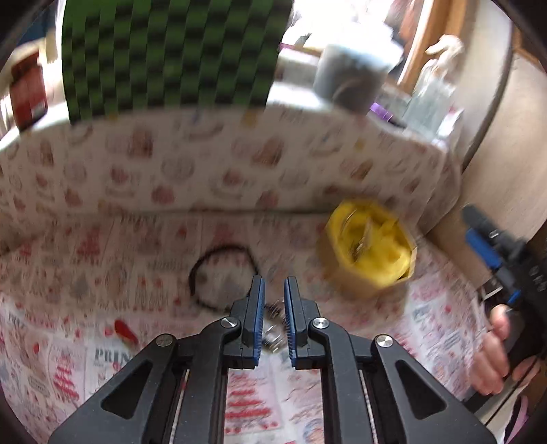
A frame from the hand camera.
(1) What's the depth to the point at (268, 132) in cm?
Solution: 18.7
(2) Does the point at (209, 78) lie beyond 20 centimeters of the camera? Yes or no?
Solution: No
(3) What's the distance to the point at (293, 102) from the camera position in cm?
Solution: 17.4
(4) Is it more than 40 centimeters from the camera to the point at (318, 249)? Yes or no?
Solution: No
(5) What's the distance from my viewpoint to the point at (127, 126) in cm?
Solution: 14.0
